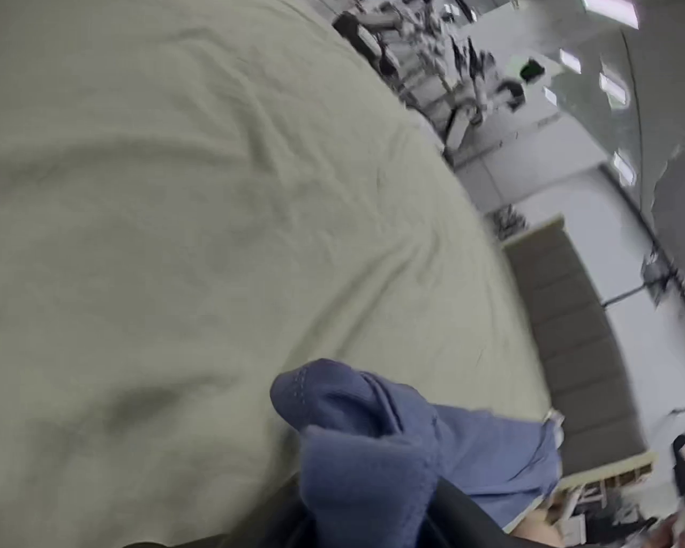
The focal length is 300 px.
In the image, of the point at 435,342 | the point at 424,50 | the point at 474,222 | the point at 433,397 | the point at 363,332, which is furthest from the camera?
the point at 424,50

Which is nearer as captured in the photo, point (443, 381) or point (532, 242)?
point (443, 381)

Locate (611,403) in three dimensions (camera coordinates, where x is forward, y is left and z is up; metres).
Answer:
(0.723, -0.961, -0.429)

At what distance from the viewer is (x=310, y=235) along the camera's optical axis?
0.20 m

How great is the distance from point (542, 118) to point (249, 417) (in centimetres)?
417.6

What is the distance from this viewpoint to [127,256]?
9.9 centimetres

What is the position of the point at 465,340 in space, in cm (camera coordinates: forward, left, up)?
(35.8, -15.6, -8.2)

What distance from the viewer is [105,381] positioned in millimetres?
74

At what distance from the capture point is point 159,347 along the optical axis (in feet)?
0.31

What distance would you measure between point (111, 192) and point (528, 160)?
359.2 centimetres

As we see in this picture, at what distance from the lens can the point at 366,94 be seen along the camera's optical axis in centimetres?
53.9

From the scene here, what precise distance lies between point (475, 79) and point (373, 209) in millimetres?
2492

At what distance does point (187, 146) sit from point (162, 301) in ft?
0.30

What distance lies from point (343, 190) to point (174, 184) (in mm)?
157

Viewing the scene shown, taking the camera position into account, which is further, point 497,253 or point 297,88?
point 497,253

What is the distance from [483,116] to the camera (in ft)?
7.76

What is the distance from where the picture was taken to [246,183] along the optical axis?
0.557ft

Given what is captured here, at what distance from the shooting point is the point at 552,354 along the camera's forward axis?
0.98 metres

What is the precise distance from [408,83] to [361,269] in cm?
483.1

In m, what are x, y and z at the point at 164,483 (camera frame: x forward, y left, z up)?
(0.072, 0.060, -0.065)

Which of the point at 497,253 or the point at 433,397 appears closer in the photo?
the point at 433,397

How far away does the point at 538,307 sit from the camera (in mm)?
1125

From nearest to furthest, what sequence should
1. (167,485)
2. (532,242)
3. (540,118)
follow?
(167,485), (532,242), (540,118)
